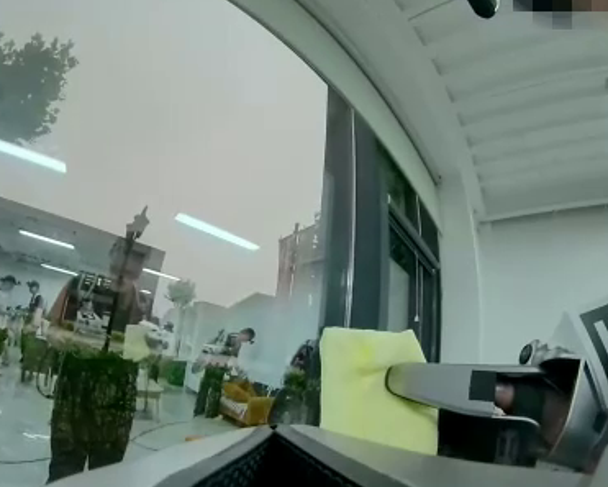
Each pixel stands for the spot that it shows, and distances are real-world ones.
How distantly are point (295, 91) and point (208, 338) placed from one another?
134.0cm

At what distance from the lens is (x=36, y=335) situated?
335 millimetres

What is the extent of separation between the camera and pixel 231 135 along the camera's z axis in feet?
3.146

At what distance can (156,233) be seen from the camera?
676 mm

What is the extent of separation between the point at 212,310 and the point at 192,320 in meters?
0.075

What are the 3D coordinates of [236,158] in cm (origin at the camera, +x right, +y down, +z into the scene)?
(-25.1, -33.9, 95.3)

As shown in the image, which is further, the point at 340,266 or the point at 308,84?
the point at 308,84

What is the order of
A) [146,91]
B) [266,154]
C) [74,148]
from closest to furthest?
1. [74,148]
2. [146,91]
3. [266,154]

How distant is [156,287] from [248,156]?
2.069ft

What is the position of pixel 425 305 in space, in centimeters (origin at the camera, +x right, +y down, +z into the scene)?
(77.1, 36.0, 147.6)

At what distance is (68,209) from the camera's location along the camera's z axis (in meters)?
0.505

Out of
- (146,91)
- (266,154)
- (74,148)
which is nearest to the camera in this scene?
(74,148)

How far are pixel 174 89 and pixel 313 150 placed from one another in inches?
27.83

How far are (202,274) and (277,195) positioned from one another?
1.551ft

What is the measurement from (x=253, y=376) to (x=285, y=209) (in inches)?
26.58

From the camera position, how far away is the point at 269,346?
0.795m

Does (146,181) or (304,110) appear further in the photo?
(304,110)

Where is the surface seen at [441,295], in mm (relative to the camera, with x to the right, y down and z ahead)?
(931, 312, 1567)

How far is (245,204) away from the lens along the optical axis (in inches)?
36.54

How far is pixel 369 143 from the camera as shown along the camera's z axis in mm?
1192

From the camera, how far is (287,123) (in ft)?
3.946

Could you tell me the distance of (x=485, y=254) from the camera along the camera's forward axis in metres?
2.230

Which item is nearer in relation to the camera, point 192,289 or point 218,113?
point 192,289
